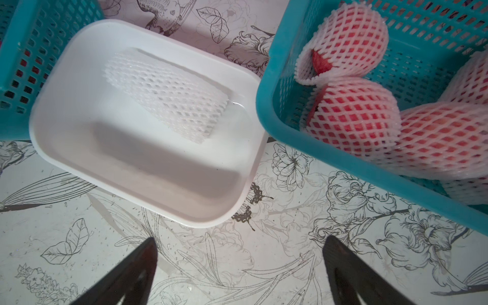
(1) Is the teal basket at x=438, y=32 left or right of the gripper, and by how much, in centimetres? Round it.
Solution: 26 centimetres to the right.
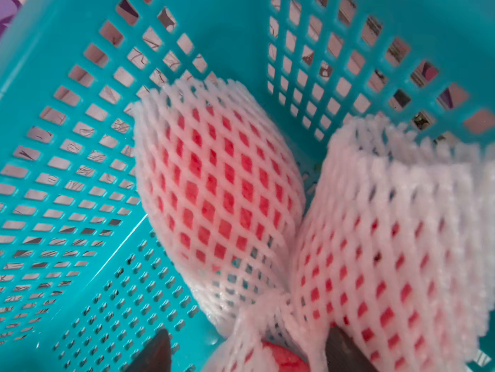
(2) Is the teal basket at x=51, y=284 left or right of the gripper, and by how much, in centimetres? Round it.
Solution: 15 centimetres to the left.
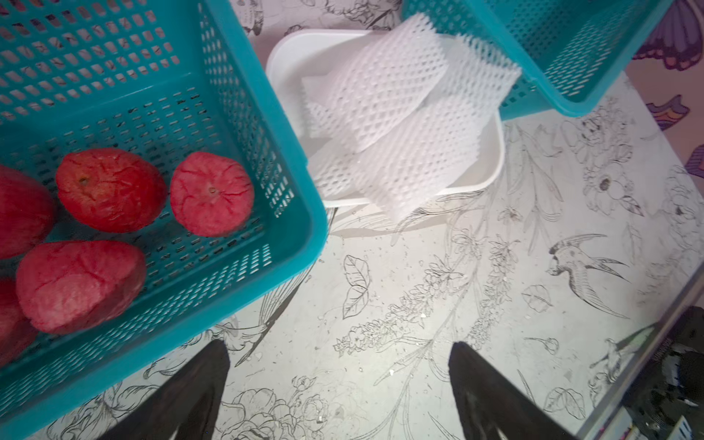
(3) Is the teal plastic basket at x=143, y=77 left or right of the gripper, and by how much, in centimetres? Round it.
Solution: 20 centimetres to the left.
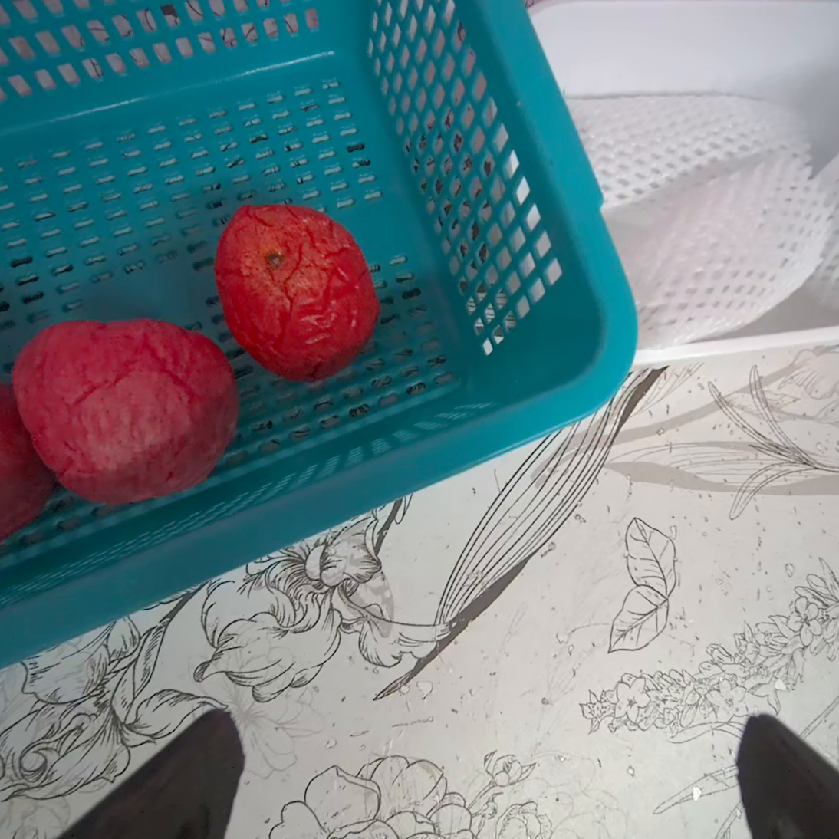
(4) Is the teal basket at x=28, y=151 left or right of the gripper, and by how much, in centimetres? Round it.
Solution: 22 centimetres to the left.
